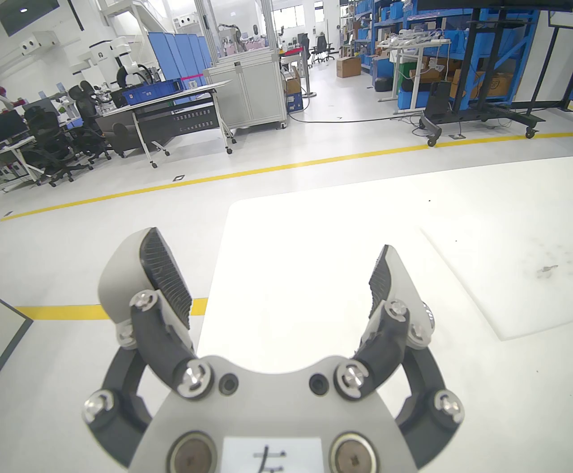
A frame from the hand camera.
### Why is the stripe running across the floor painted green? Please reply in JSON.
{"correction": "The stripe on the floor is yellow, not green."}

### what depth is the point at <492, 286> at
It's 27 centimeters away.

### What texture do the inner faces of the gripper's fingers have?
They have dark, ridged pads.

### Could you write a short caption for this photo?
A robot gripper reaches over a white surface in a bright workshop with desks and shelves behind it.

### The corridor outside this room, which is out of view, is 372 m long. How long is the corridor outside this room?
The corridor outside this room is 372 m long.

